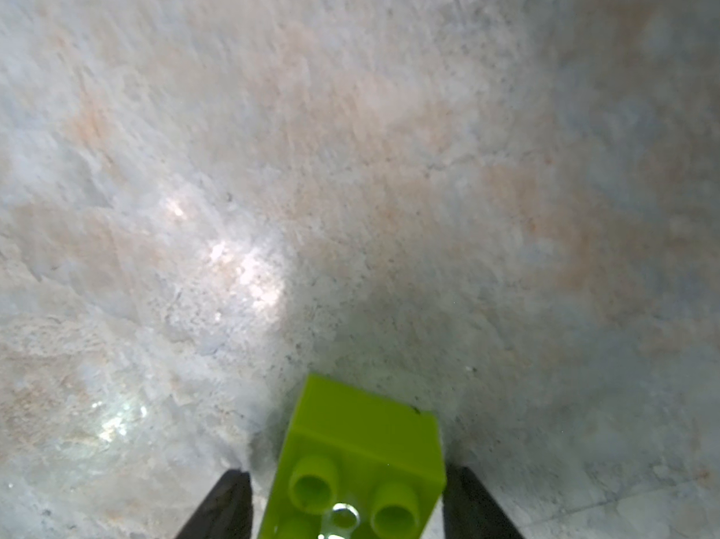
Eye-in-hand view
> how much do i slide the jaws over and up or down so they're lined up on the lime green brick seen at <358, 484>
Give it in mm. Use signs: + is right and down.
3, -16
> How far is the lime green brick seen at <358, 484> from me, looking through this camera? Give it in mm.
79
